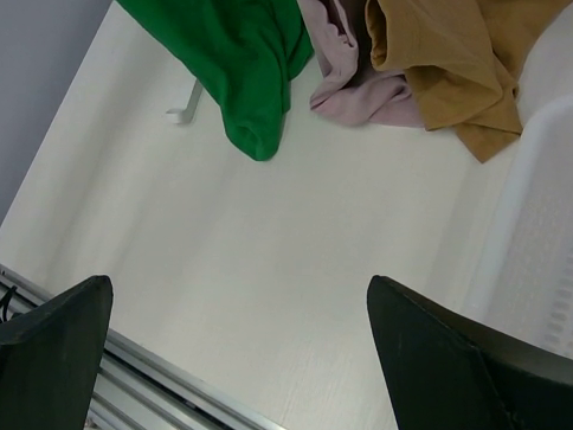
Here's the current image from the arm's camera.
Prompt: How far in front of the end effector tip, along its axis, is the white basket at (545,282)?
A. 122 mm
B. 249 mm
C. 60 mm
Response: A

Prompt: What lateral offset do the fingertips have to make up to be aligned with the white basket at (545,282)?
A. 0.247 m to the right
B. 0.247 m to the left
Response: A

